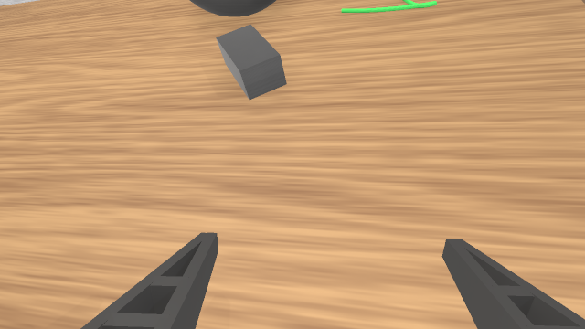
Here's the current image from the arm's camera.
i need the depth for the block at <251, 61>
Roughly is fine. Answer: ~323 mm.
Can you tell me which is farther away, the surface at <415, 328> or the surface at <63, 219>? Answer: The surface at <63, 219>.
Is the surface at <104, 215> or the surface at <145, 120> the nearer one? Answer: The surface at <104, 215>.
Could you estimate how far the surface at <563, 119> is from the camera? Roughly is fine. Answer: ~251 mm.
